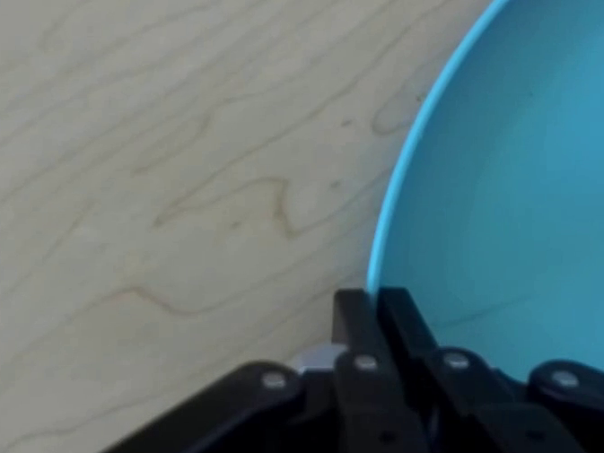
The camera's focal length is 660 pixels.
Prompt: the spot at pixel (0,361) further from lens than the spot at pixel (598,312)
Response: No

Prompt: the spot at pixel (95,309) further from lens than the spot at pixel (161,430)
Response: Yes

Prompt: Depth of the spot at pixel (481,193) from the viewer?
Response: It's 0.18 m away.

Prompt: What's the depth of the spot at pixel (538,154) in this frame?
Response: It's 0.19 m away.

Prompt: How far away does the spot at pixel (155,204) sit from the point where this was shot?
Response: The spot at pixel (155,204) sits about 0.17 m away.

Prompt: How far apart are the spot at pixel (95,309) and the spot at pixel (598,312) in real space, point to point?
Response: Straight line: 0.14 m.

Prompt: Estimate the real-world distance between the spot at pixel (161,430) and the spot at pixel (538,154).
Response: Close to 0.13 m.

